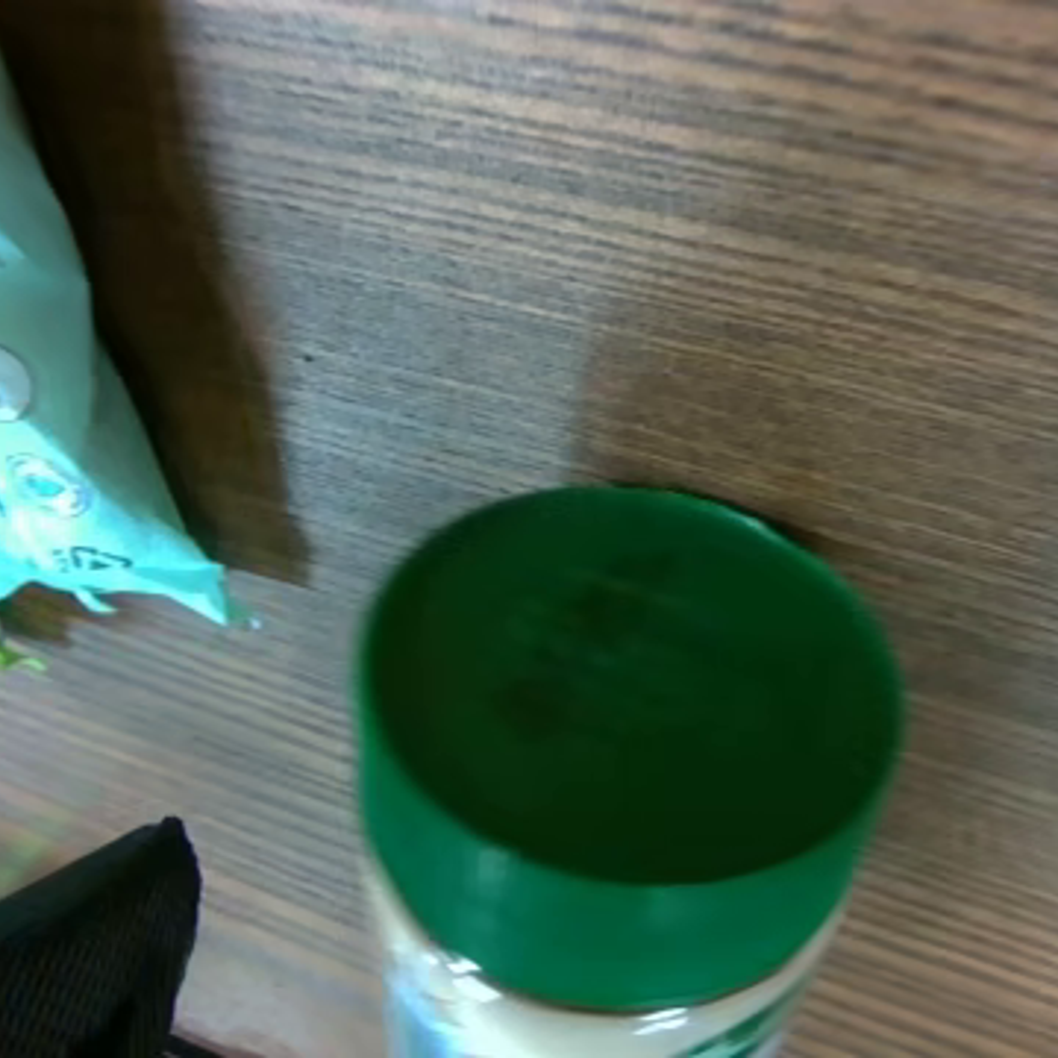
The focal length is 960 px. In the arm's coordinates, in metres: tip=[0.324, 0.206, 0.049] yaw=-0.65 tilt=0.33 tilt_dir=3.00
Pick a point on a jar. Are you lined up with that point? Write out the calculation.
Jar: pixel (627, 677)
Spot straight below the gripper: (652, 876)
Error right in the picture ≈ -0.009 m
Error up in the picture ≈ 0.008 m
Picture right, in the arm's axes = (cos(yaw), sin(yaw)) = (cos(-0.65), sin(-0.65)) = (0.796, -0.605)
Picture up, in the arm's axes = (-sin(yaw), cos(yaw)) = (0.605, 0.796)
Move = error right × picture right + error up × picture up = -0.009 × (0.796, -0.605) + 0.008 × (0.605, 0.796) = (-0.002, 0.012) m
Target = tip + move = (0.324, 0.206) + (-0.002, 0.012) = (0.322, 0.218) m
Distance to move = √((-0.002)² + 0.012²) = 0.012 m
Lined up (within 0.02 m)? 0.012 < 0.02, so yes
